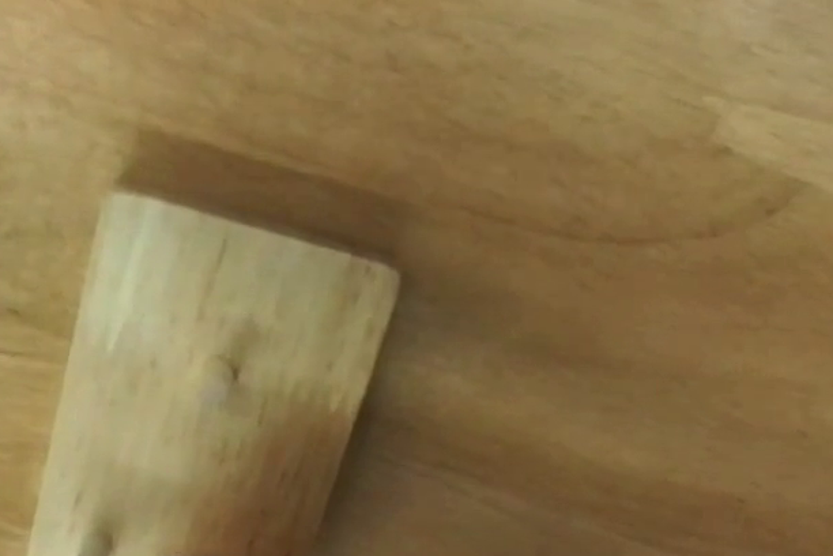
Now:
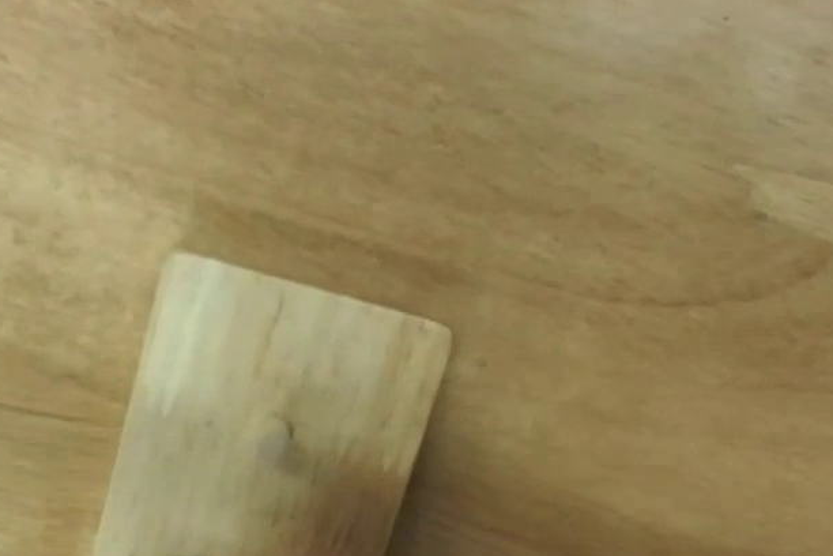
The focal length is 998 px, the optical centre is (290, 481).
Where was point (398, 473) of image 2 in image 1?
[345, 413]
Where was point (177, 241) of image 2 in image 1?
[118, 174]
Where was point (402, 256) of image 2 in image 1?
[352, 190]
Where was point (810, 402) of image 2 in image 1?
[764, 342]
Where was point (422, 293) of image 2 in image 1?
[373, 229]
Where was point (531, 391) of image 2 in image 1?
[482, 329]
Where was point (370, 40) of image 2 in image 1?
out of view
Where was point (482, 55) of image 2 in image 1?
out of view
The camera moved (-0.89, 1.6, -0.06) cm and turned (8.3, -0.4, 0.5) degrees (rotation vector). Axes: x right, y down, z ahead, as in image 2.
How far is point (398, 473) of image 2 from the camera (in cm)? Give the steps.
Match in image 1: (345, 413)
Lens distortion: small
With the camera's turn undone = (345, 413) rotated by (-8.3, 0.4, -0.5) degrees = (352, 557)
Shift in y = 557 - 473 = 84 px
Pixels from centre = 557 - 481 = 76 px
Depth = (focal length * move down - pixels from centre * move ahead) / shift = (998 * 1.6 - 76 * (-0.06)) / 84 = (1596.8 - (-4.56)) / 84 = 1601.36 / 84 = 19.1 cm
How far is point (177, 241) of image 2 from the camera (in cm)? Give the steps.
Match in image 1: (118, 174)
Lens distortion: small
With the camera's turn undone = (118, 174) rotated by (-8.3, 0.4, -0.5) degrees = (129, 328)
Shift in y = 328 - 241 = 87 px
Pixels from centre = 328 - 481 = -153 px
Depth = (focal length * move down - pixels from centre * move ahead) / shift = (998 * 1.6 - (-153) * (-0.06)) / 87 = (1596.8 - 9.18) / 87 = 1587.62 / 87 = 18.2 cm
